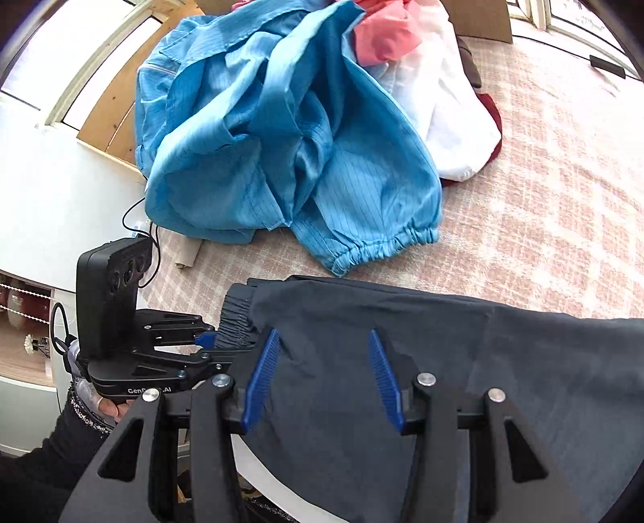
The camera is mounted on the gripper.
(1) What's the straight distance from the spot at pixel (209,405) over to the flat grey fabric at (442,362) (cm)? A rough figure will do. Leave out the unit.
Solution: 13
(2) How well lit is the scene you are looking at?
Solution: It is brightly lit, with the light washing out the areas near the top corners.
(3) Work out how far the spot at pixel (396,74) is from the camera's viewpoint. [cm] A rough figure will do. Leave out the unit.
Solution: 13
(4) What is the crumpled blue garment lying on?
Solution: It is lying on a pink and cream checked cloth surface, up against a heap of other fabrics.
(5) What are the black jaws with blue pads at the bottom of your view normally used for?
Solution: They are used for gripping and holding objects.
